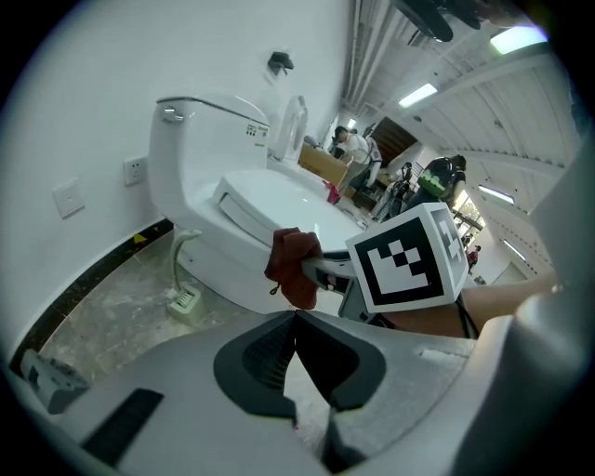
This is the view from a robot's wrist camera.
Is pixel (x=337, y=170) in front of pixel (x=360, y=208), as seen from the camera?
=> yes
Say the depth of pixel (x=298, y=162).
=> Depth: 1.56m.
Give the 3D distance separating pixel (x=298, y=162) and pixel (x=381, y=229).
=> Roughly 1.75m.
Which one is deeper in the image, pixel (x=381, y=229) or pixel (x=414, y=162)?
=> Pixel (x=414, y=162) is farther.
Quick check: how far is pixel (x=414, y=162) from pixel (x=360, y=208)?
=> Roughly 2.39m.
